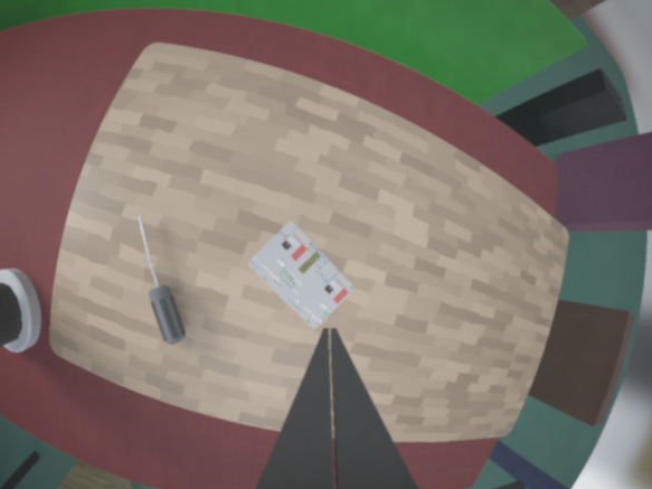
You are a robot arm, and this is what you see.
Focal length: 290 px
Tell me how far into the scene the screwdriver at 163,304 sits, measured from the camera. [centimetres] Round it. Answer: It's roughly 20cm from the lens.
From the camera, how far is point 497,413? [centimetres] Round it. Answer: Around 31cm.
How much distance lies between the card at 301,275 and the screwdriver at 163,304, point to point? [centimetres] Round it. Answer: ~12cm
Is the card at 301,275 or point 501,248 the nearer one? Answer: The card at 301,275 is closer to the camera.
Is point 393,350 nearer to the point the photo was taken from than point 209,229? Answer: no
